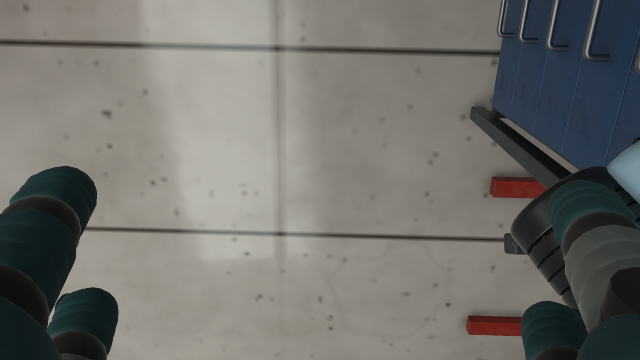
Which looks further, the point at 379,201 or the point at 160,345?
the point at 160,345

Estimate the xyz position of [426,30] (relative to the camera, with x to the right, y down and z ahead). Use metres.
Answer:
(0.310, -0.436, 1.342)

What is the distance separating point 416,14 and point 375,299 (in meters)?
1.00

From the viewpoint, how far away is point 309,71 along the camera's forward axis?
1394mm

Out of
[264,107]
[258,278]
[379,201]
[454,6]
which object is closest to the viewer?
[454,6]

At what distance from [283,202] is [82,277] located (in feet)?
2.67

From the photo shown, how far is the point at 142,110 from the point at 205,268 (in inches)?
23.62

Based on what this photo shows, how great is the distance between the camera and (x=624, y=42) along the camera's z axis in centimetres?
69.6

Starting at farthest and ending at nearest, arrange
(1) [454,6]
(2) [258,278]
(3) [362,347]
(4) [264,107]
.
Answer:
(3) [362,347] → (2) [258,278] → (4) [264,107] → (1) [454,6]

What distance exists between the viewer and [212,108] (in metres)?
1.44

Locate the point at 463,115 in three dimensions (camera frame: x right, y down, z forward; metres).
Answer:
(0.447, -0.201, 1.435)

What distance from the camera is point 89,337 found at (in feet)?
0.38

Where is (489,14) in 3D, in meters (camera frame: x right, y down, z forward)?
(0.487, -0.475, 1.322)

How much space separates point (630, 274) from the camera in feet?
0.24

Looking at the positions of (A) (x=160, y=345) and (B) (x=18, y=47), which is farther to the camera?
(A) (x=160, y=345)

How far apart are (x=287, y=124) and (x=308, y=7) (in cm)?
35.4

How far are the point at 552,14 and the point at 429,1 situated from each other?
1.737 feet

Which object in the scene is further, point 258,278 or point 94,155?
point 258,278

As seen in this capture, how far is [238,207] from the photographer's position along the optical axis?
1.57 metres

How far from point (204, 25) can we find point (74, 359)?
53.89 inches

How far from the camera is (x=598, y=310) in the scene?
7.7cm

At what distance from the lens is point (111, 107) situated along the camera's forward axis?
1.45m

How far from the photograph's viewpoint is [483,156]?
4.871 ft
